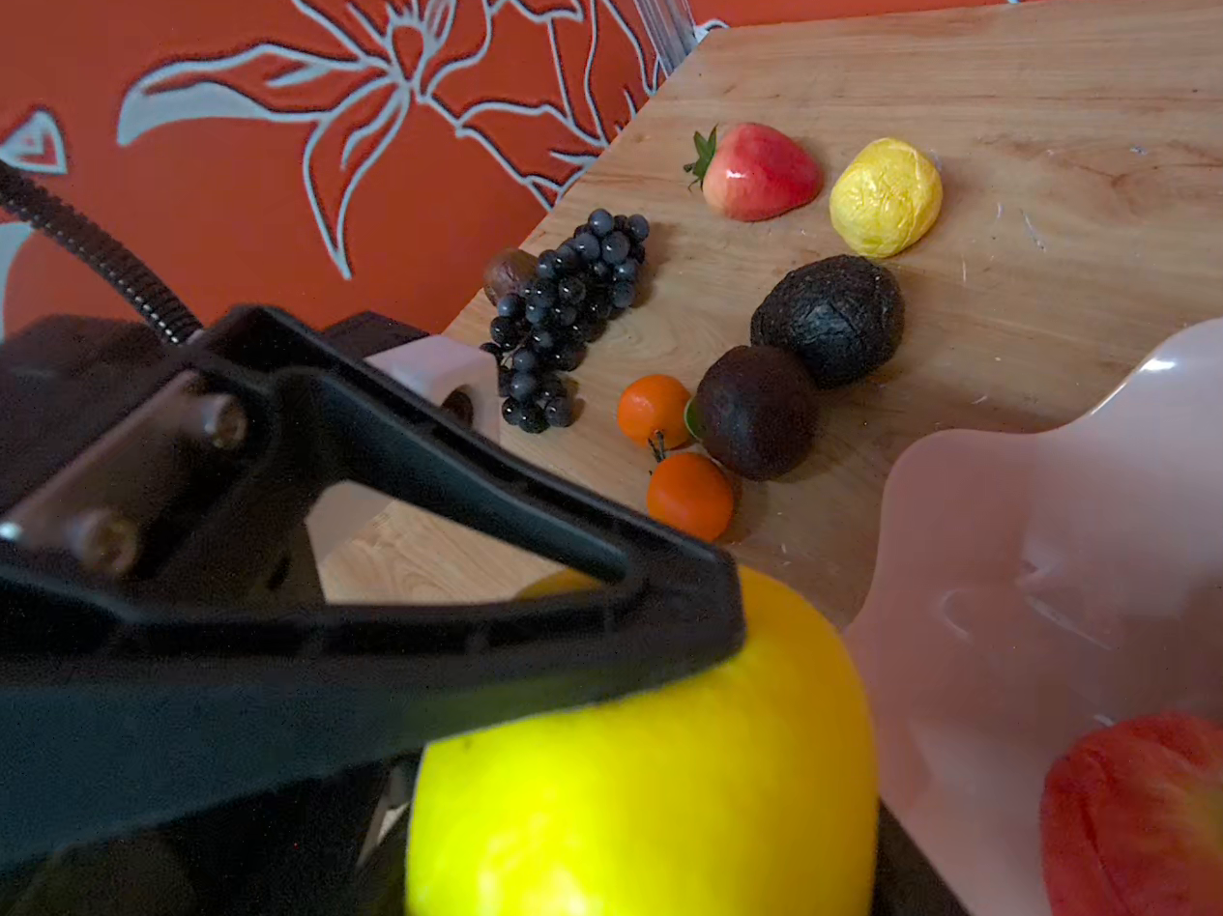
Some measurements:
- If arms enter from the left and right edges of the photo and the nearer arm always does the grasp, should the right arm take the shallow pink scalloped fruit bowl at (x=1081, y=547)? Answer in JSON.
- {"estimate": "yes"}
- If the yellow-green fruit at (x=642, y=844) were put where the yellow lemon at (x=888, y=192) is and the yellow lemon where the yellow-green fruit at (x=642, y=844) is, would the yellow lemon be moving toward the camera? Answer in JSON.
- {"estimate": "yes"}
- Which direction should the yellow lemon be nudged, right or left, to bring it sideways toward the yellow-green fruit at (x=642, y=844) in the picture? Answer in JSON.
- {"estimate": "left"}
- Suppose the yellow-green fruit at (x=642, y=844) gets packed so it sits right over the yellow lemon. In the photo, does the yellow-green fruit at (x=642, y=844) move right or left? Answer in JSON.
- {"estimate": "right"}
